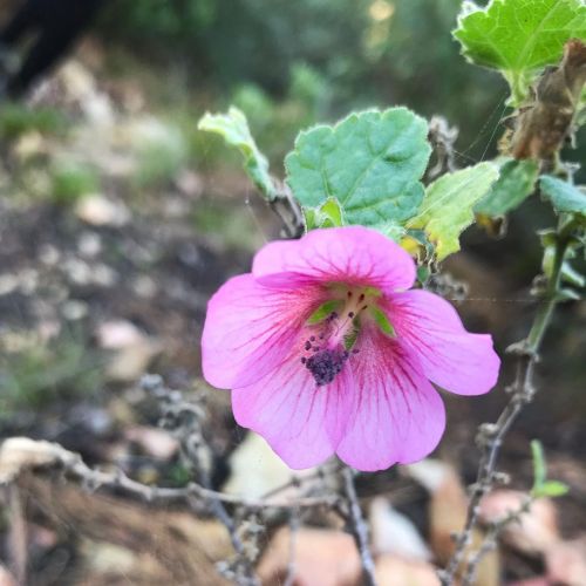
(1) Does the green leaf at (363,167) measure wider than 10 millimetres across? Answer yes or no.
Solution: yes
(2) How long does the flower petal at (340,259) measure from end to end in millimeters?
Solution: 21
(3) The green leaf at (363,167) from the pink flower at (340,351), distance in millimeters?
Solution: 28
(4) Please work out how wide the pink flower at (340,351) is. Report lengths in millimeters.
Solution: 43
